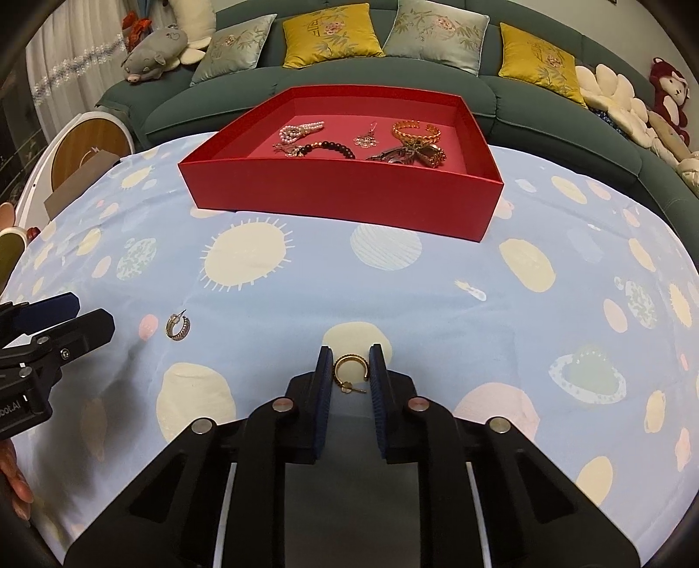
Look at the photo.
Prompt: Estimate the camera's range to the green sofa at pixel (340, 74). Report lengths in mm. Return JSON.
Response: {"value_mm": 670}

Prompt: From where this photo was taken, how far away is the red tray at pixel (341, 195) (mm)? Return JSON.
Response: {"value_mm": 168}

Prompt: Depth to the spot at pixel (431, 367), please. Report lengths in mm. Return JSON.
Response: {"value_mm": 122}

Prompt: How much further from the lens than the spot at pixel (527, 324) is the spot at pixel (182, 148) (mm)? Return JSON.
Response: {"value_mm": 189}

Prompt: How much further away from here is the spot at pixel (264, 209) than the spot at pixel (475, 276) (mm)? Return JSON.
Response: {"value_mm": 42}

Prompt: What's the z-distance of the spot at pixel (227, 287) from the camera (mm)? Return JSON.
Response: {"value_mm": 156}

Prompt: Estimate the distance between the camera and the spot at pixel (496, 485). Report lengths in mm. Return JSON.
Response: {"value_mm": 46}

